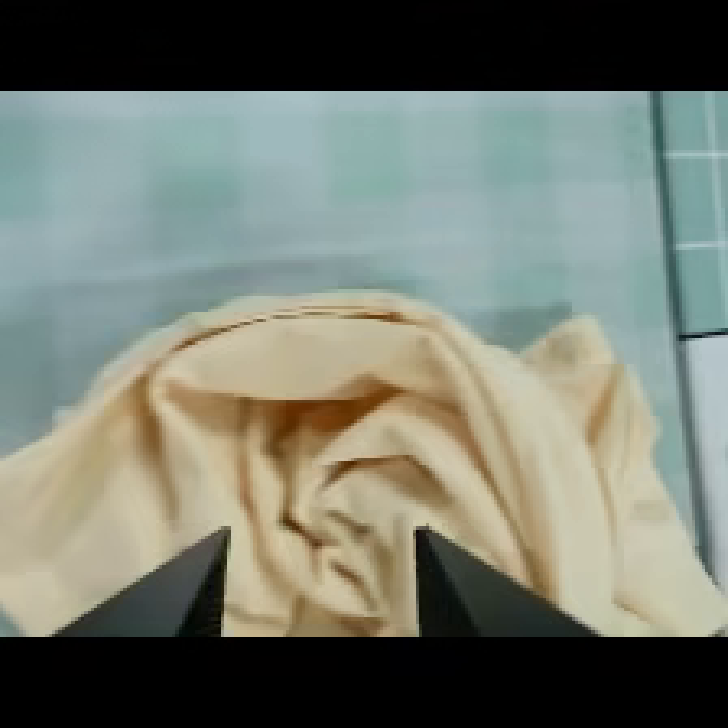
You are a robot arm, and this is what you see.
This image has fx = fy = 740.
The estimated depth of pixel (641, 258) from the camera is 386 millimeters.
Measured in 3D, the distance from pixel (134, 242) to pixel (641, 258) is 256 millimeters.
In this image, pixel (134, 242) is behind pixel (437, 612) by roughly 126 millimeters.
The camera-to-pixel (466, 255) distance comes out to 351 millimeters.
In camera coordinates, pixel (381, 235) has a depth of 337 millimeters.
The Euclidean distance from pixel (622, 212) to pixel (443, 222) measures 104 millimeters.
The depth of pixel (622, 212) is 382 millimeters.
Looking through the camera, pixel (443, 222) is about 347 millimeters away.
